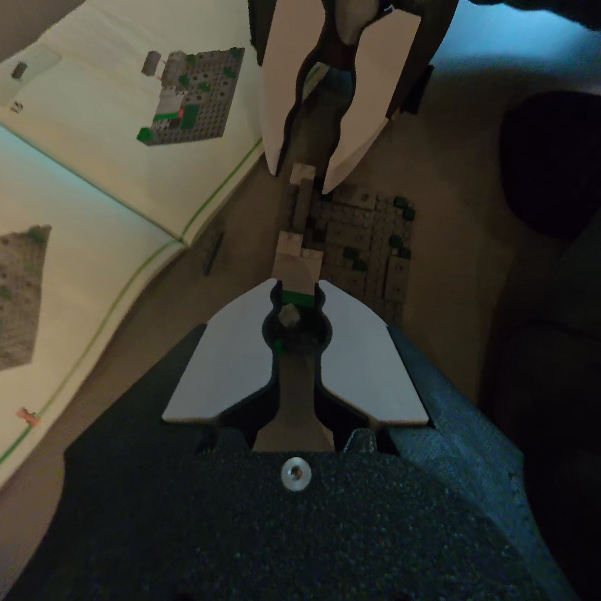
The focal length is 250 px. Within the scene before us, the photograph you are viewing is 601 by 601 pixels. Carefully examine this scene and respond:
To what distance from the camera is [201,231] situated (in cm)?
17.6

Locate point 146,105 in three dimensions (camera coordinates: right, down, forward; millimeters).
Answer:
(-112, -142, 184)

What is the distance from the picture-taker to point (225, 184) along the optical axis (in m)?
0.181

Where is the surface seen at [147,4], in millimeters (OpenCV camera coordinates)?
(-119, -231, 197)

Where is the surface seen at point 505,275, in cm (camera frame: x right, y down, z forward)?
(16.1, -2.0, 19.8)

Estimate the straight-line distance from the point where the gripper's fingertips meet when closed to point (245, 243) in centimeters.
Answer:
6.1

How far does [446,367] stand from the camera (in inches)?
7.16

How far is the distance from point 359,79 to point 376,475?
0.586 ft

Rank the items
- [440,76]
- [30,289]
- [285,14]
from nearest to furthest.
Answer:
[285,14], [30,289], [440,76]

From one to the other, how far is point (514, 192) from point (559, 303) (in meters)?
0.098

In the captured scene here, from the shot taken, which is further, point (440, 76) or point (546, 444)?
point (440, 76)

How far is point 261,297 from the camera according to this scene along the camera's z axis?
4.31 inches

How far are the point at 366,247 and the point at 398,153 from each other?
89mm

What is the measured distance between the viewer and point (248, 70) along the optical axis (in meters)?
0.198

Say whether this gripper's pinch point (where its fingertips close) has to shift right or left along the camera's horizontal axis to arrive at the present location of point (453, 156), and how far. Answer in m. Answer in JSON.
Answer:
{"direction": "right", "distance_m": 0.128}

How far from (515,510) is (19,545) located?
9.26 inches

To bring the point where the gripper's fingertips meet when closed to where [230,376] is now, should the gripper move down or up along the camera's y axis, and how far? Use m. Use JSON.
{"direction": "down", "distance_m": 0.031}

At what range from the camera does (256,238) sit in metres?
0.181

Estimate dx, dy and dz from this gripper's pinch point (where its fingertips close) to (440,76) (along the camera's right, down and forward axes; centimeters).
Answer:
(12.3, -18.6, 7.5)

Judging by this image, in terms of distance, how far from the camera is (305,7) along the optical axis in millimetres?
126

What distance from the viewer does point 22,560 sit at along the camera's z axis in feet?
0.452

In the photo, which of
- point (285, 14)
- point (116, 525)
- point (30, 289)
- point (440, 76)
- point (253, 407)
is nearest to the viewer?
point (116, 525)

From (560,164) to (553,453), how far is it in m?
0.208

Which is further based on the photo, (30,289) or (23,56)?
(23,56)

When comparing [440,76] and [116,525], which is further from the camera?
[440,76]

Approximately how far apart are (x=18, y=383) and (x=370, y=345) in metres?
0.204

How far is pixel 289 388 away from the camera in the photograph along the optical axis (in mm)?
168
